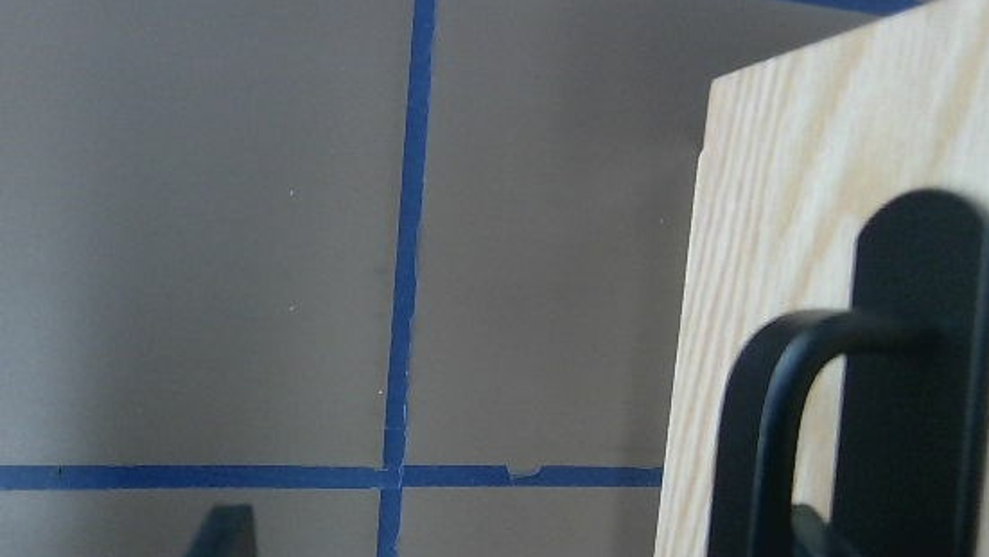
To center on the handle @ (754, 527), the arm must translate right.
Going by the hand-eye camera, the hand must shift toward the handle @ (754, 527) up.
